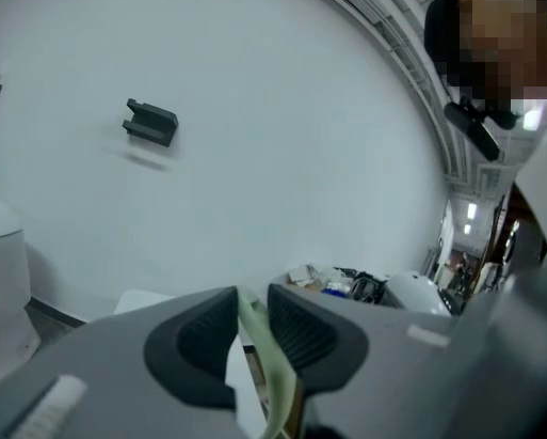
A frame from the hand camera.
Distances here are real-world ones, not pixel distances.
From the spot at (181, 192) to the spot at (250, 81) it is 521 mm.
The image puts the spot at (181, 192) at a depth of 517 mm.
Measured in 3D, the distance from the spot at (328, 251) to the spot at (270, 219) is 434 mm.
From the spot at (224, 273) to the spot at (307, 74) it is 1014 mm.
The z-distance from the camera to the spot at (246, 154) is 582 mm.
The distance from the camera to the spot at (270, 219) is 696 mm.
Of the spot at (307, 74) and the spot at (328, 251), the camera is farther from the spot at (328, 251).
